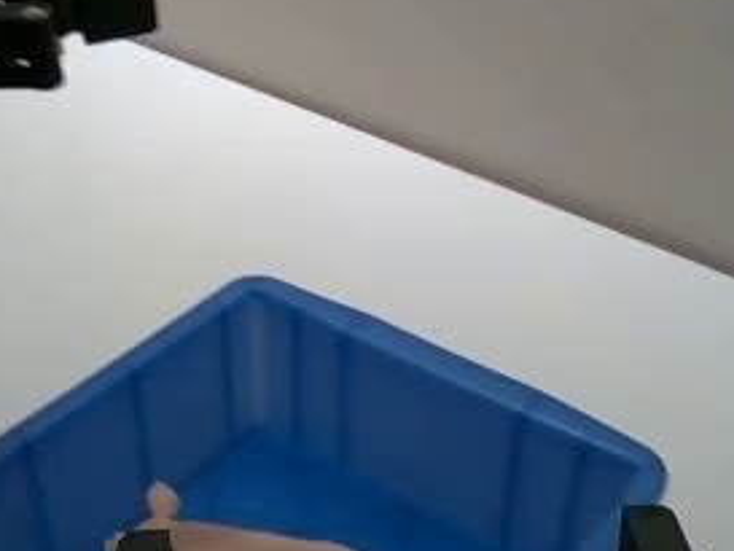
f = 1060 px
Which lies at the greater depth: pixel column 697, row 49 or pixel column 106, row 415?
pixel column 697, row 49
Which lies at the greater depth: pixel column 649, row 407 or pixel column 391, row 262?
pixel column 391, row 262
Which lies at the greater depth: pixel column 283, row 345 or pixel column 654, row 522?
pixel column 283, row 345
